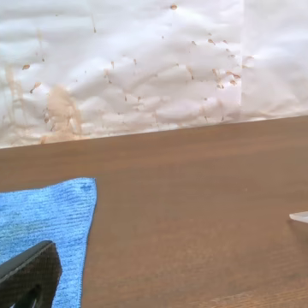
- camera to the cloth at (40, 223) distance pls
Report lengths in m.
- 0.382 metres
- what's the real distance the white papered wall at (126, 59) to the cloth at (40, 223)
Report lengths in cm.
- 35.1 centimetres
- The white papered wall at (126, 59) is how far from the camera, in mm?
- 567 millimetres
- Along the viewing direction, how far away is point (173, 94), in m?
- 0.605 metres
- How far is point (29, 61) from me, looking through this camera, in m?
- 0.555 metres
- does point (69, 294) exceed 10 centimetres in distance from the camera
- Yes
